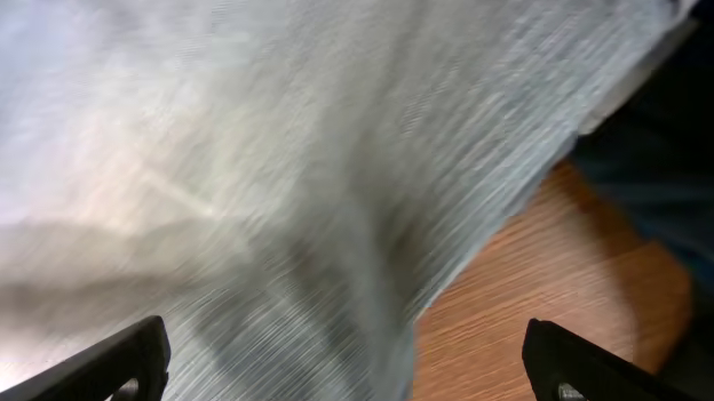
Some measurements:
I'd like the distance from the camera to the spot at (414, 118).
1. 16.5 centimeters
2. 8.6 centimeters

1. 16.5 centimeters

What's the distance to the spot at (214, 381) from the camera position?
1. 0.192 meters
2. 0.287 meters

1. 0.192 meters

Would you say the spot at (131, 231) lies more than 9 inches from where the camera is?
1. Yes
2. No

2. No

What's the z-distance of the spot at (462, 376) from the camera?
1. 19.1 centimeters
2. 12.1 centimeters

1. 19.1 centimeters

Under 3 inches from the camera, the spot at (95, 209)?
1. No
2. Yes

1. No

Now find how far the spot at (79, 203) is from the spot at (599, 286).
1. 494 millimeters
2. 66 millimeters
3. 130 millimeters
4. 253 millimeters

4. 253 millimeters

